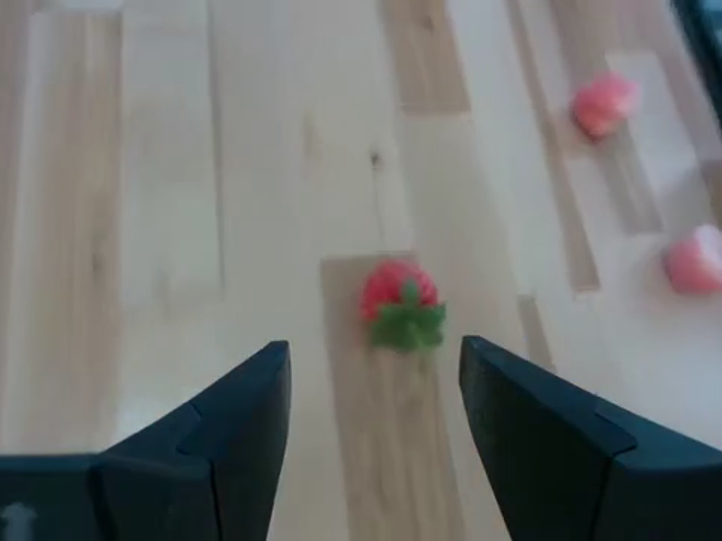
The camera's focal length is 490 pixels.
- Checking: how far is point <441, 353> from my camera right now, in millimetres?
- Estimated at 216 mm.
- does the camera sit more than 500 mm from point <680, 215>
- Nope.
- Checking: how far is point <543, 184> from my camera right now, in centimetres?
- I'd say 25.3 cm.
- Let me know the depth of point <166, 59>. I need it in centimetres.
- Point <166, 59> sits about 24.1 cm away.
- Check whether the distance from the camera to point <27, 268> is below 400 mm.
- Yep.
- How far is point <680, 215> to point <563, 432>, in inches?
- 9.5 in
